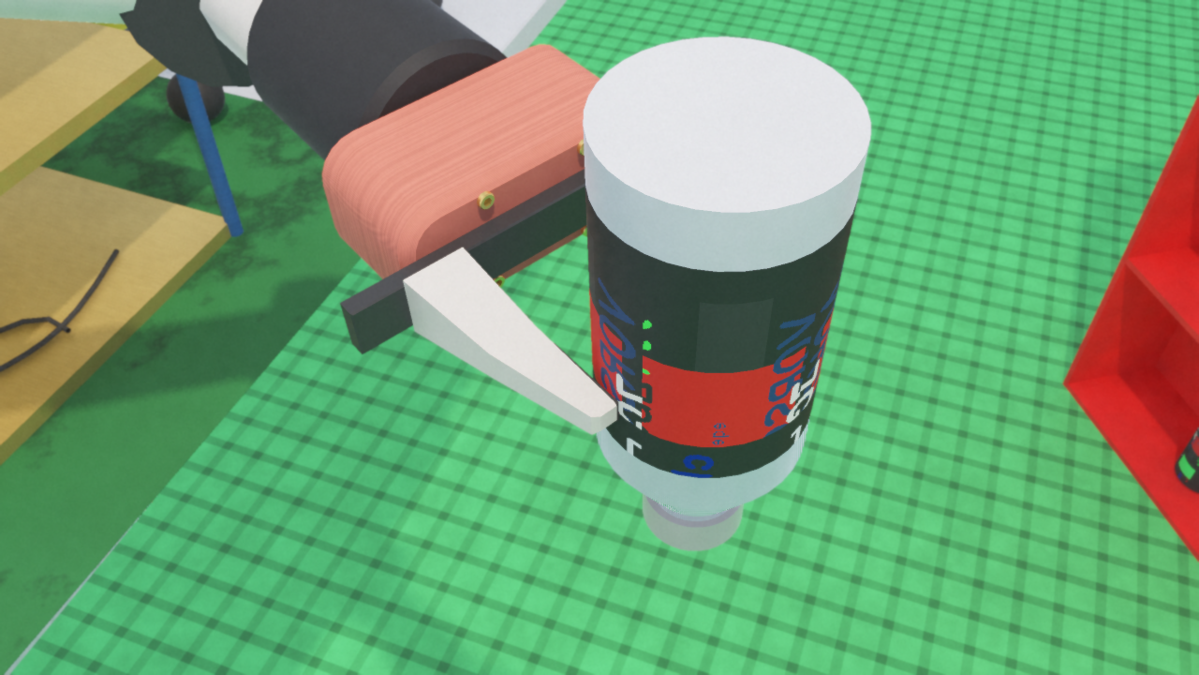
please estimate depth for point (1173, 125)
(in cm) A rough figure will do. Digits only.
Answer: 236
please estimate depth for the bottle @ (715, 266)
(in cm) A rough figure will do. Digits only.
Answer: 20
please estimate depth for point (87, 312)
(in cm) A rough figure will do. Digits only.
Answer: 70
